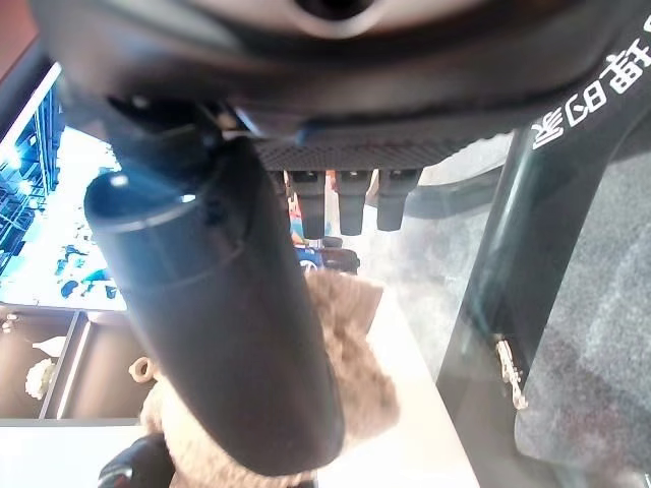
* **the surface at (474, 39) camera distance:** 1.8 inches
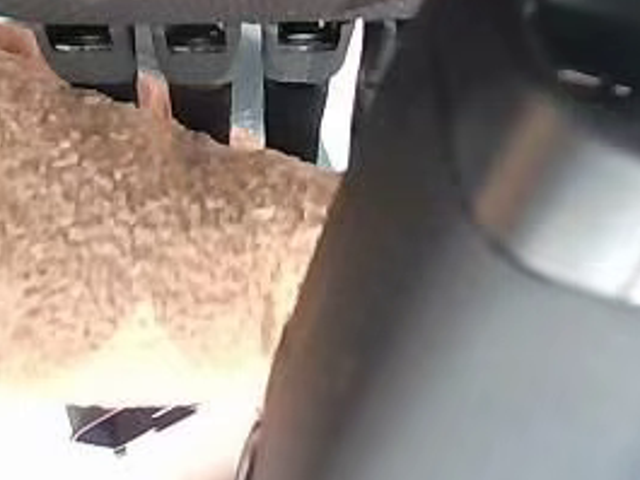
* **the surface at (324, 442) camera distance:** 3.1 inches
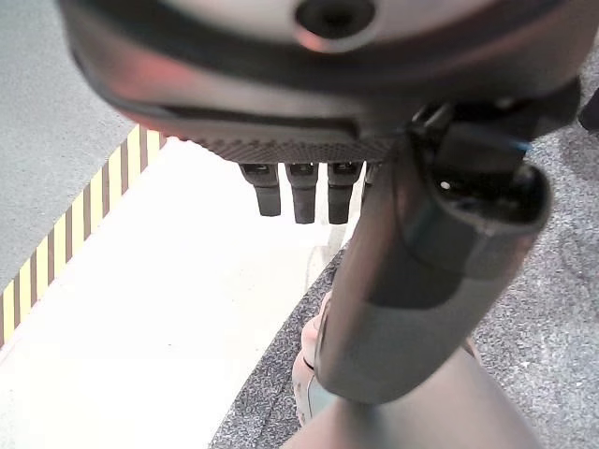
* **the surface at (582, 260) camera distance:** 18.5 inches
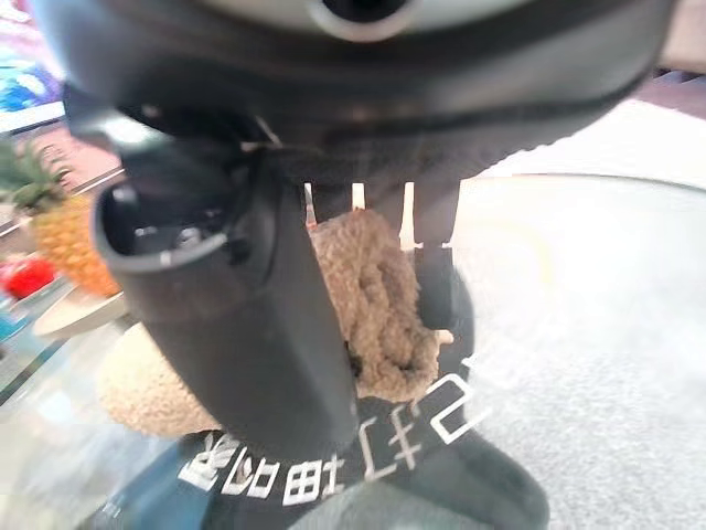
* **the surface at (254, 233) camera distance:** 2.3 inches
